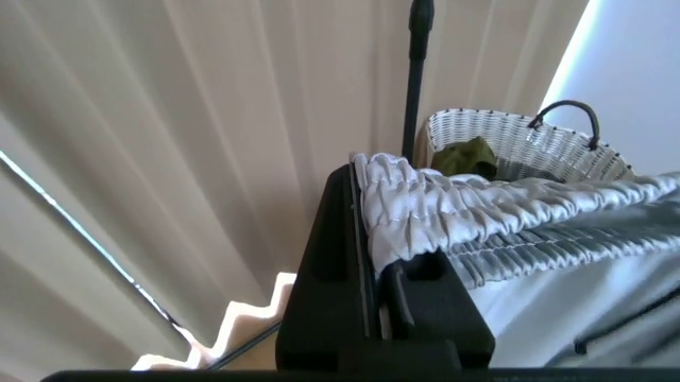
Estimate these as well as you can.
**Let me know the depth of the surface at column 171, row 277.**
78.8 cm

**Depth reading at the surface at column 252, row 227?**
88.0 cm

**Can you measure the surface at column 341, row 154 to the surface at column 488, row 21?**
48.0 cm

